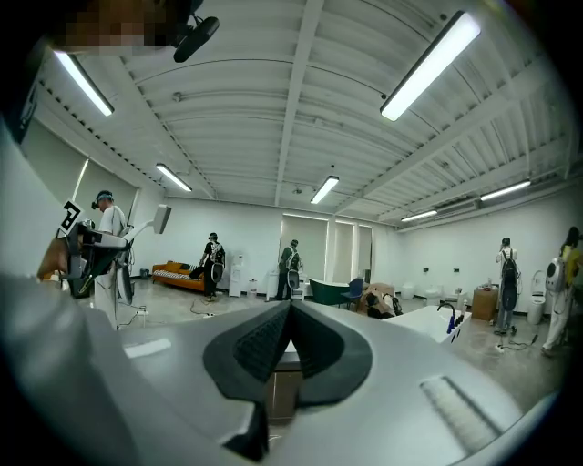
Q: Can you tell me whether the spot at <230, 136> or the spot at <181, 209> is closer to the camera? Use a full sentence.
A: Of the spot at <230, 136> and the spot at <181, 209>, the camera is closer to the spot at <230, 136>.
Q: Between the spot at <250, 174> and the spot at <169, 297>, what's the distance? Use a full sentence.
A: Between the spot at <250, 174> and the spot at <169, 297>, the distance is 3.30 m.
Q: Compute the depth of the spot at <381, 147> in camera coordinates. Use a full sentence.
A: The spot at <381, 147> appears at a camera distance of 1.60 m.
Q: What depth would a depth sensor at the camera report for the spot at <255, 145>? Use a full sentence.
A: The distance from the camera to the spot at <255, 145> is 1.87 m.
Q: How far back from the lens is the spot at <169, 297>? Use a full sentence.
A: The camera is separated from the spot at <169, 297> by 2.34 m.
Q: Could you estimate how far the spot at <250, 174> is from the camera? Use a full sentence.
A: Along the camera's viewing axis, the spot at <250, 174> is 2.70 m out.
